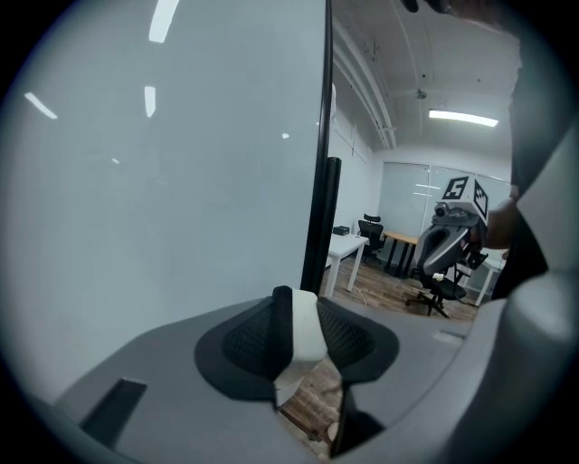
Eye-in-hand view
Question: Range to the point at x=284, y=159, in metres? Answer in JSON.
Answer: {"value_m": 0.11}

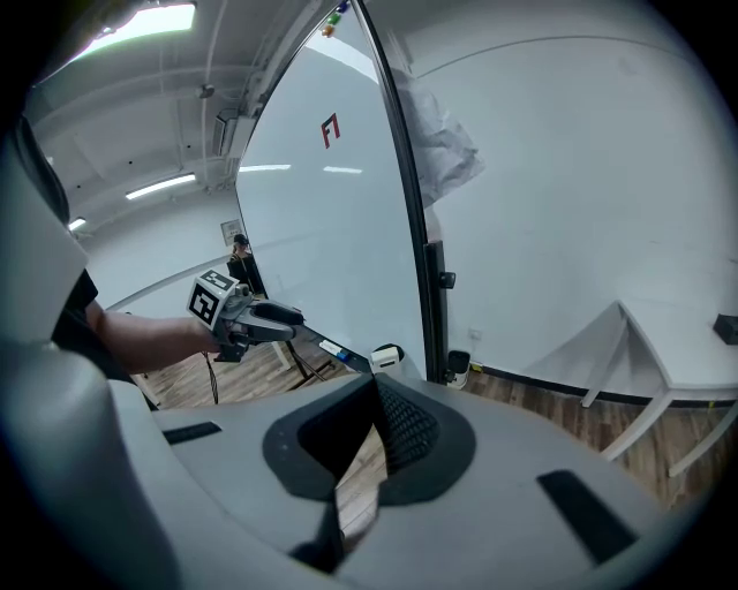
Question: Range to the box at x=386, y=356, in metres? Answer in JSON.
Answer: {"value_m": 0.34}

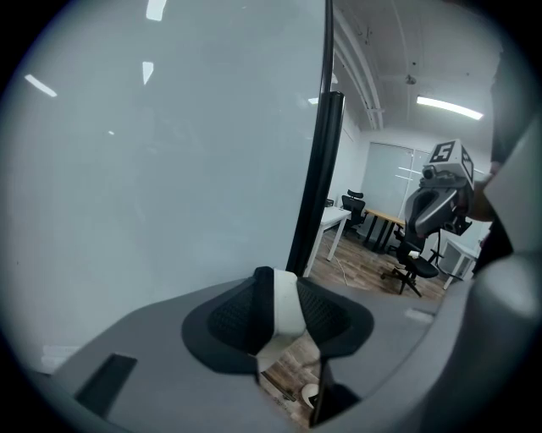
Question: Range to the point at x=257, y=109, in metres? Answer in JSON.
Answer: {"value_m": 0.07}

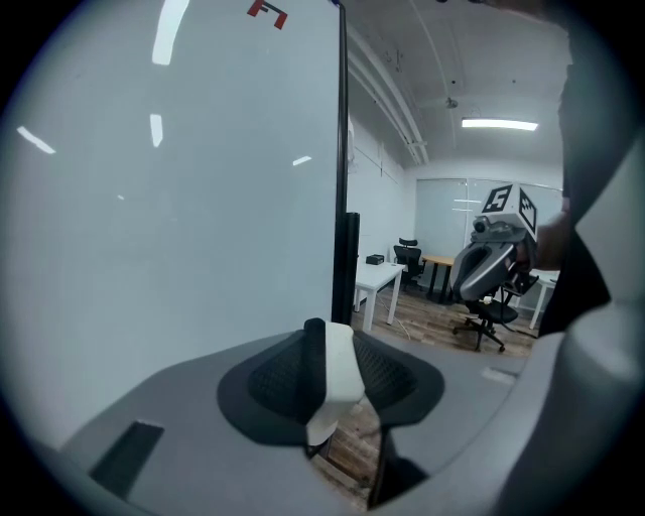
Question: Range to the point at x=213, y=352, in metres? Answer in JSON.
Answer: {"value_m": 0.10}

